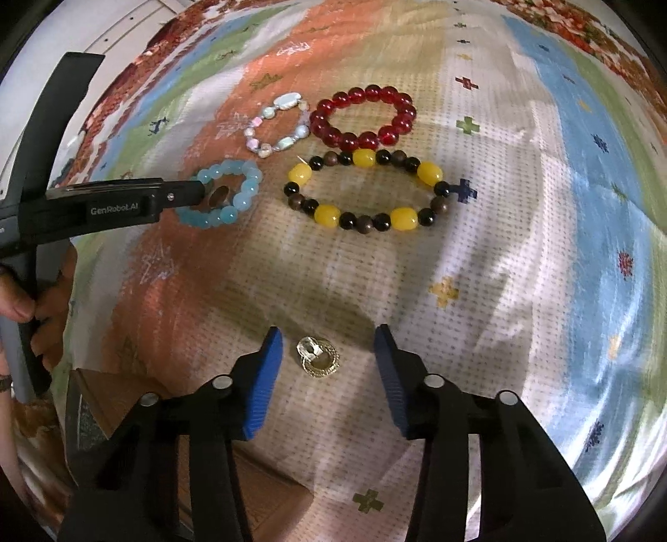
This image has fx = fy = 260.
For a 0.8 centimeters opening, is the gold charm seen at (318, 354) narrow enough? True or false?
False
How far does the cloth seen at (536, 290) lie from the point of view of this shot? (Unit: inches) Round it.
Roughly 4 inches from the viewpoint.
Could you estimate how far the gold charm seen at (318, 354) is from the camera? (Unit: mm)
Looks like 122 millimeters.
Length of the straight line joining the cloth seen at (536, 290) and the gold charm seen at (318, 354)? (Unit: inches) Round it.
approx 5 inches
